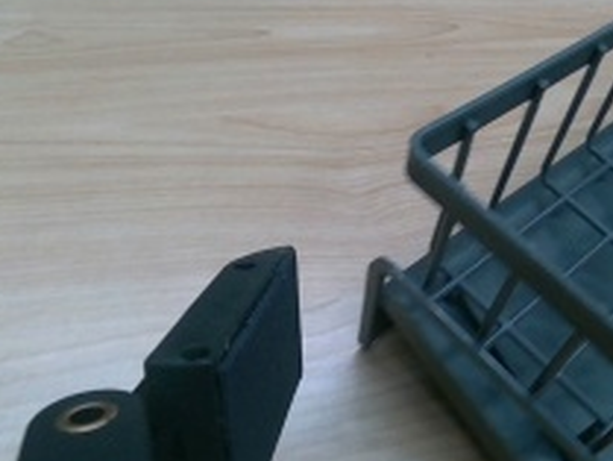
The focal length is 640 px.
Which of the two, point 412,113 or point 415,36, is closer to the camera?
point 412,113

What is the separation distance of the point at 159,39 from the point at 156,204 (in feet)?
0.318

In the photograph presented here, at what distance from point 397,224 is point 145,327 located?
102 mm

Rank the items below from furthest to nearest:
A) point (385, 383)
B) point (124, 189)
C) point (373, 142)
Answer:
point (373, 142) > point (124, 189) > point (385, 383)

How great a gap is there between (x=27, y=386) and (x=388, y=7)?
9.66 inches

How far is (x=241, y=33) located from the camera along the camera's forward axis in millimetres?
320

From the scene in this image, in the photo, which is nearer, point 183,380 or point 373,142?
point 183,380

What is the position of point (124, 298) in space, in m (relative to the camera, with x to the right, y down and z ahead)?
(-0.062, 0.024, 0.234)

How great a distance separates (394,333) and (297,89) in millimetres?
128

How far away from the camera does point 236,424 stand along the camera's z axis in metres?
0.076

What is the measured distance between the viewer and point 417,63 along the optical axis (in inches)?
12.36

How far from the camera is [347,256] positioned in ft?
0.807

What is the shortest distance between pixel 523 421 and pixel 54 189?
0.191 m

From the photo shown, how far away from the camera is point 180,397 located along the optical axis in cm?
7.4

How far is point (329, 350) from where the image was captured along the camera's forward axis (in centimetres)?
22.4

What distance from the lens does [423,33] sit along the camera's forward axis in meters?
0.327

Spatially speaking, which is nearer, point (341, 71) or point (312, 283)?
point (312, 283)

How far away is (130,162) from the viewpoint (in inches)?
10.61

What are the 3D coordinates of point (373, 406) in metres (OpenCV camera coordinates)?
(0.023, 0.059, 0.212)

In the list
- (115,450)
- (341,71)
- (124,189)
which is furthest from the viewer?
(341,71)

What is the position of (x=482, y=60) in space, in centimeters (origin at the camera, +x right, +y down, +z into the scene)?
(9.0, -8.7, 31.8)

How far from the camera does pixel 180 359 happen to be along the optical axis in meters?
0.074

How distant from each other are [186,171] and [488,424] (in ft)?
0.505
